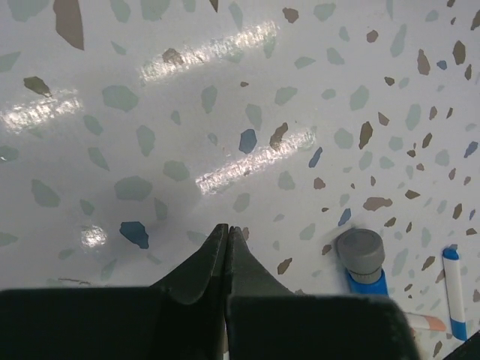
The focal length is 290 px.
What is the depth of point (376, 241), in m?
0.214
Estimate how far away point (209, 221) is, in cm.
19.1
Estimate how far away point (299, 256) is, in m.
0.224
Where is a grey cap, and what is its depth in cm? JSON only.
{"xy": [361, 250], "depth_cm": 21.1}
